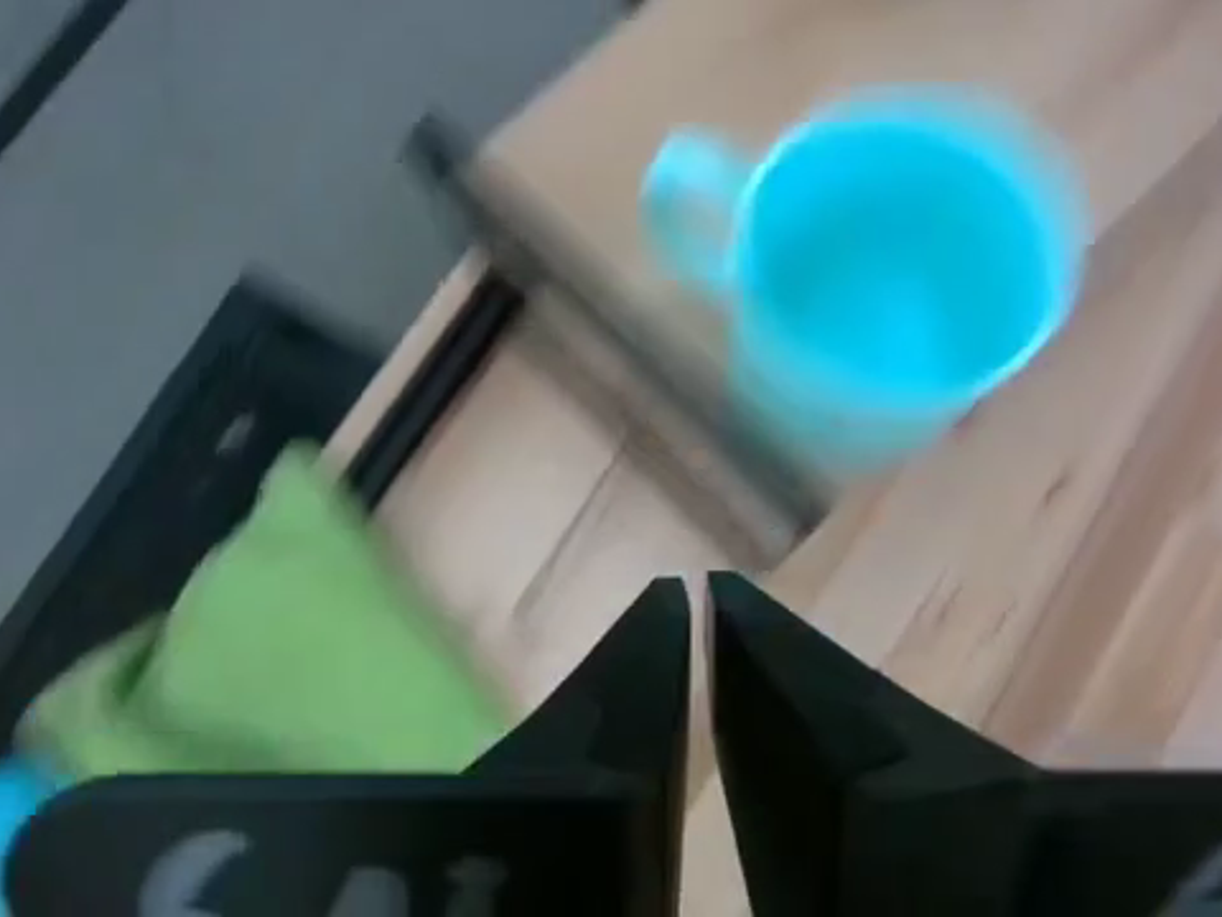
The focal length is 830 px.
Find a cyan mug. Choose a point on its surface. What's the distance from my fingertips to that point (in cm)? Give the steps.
Where the fingertips would meet: pixel (690, 610), depth ≈ 11.0 cm
Cyan mug: pixel (892, 276), depth ≈ 26.3 cm
Forward = object depth - fingertip depth = 26.3 - 11.0 = 15.3 cm
Right of the fingertips ≈ 7.9 cm
Down from the fingertips ≈ -8.0 cm
Straight-line distance = √(forward² + right² + down²) = √(15.3² + 7.9² + (-8.0)²) = 19.0 cm
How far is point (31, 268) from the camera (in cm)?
149.2
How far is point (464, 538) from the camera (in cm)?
44.5
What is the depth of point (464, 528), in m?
0.446
